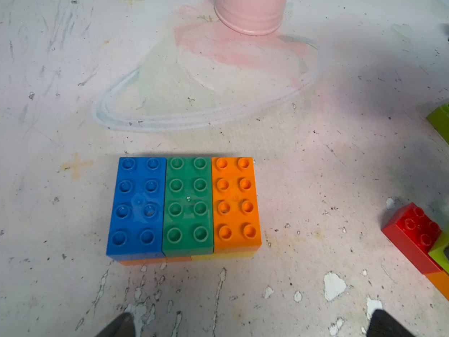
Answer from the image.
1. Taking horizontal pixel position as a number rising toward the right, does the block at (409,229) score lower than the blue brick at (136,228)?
no
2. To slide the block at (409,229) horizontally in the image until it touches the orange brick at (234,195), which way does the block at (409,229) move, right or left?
left
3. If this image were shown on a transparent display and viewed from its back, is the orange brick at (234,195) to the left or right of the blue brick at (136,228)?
left
